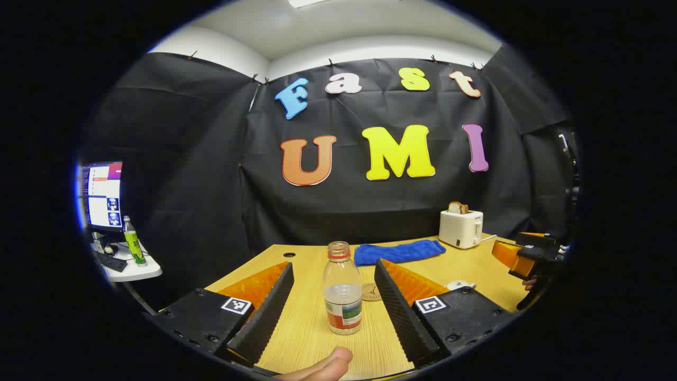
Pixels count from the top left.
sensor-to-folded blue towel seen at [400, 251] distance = 0.508 m
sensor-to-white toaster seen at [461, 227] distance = 0.478 m
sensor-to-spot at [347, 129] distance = 0.739 m
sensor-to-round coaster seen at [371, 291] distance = 0.320 m
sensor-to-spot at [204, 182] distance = 0.579 m
